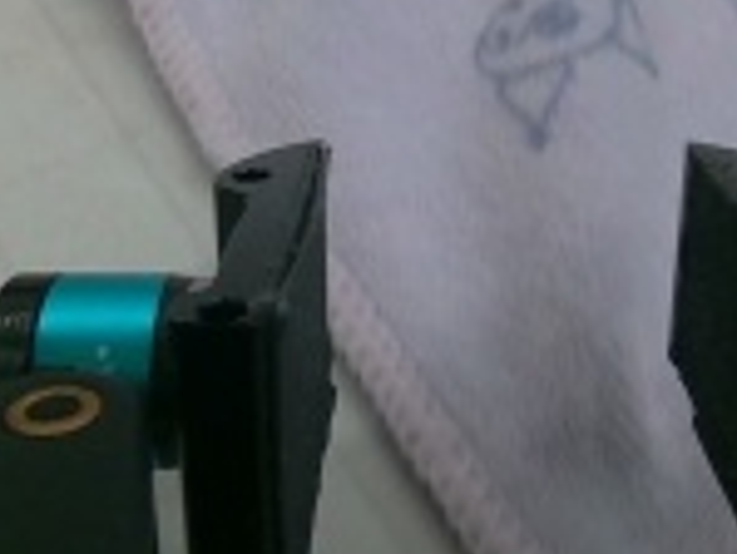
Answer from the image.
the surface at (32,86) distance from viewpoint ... 0.134 m
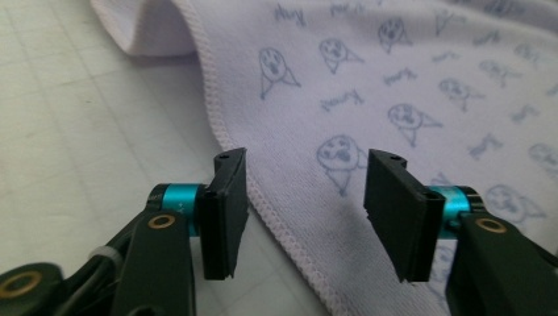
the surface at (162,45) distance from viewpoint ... 0.140 m
